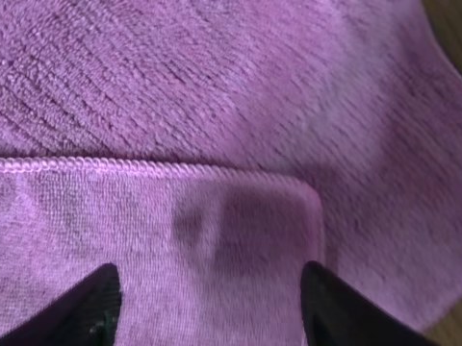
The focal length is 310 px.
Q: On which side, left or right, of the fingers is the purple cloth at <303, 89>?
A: right
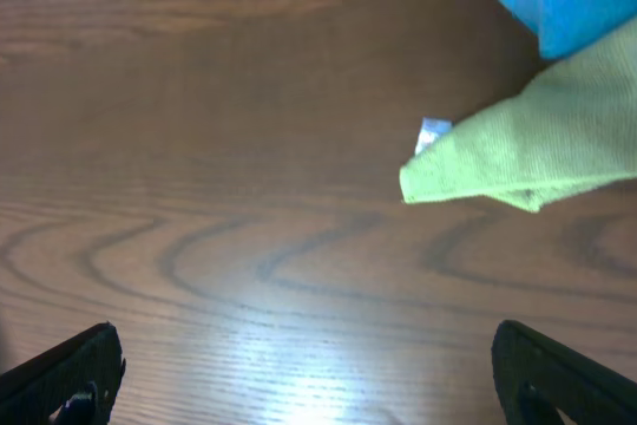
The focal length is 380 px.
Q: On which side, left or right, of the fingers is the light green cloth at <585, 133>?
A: right
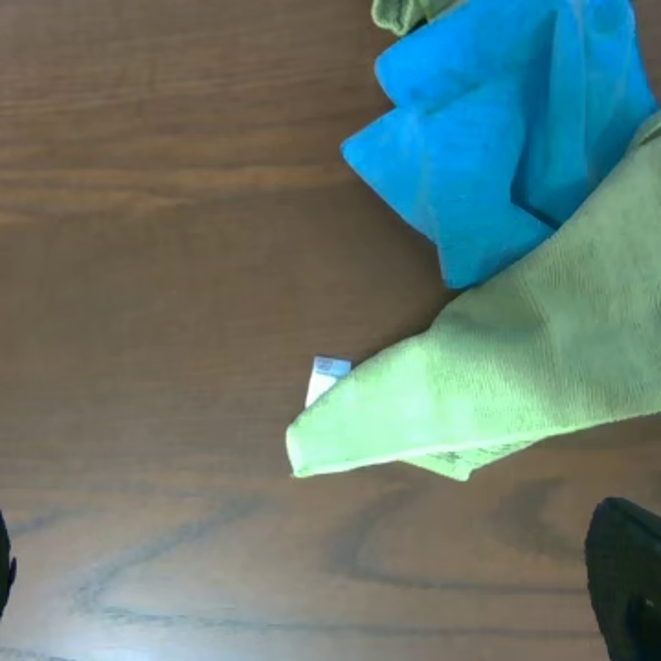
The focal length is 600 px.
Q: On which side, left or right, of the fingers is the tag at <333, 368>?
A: right
